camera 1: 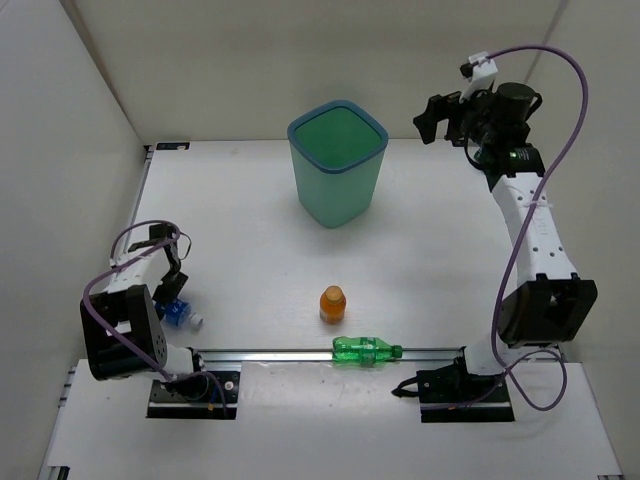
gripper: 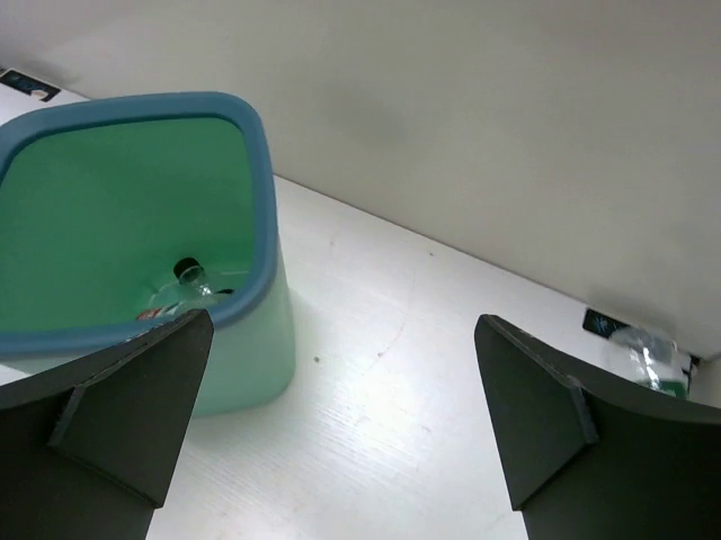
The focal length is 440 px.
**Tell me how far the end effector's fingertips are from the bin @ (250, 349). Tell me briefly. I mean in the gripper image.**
Approximately 21.0 centimetres.

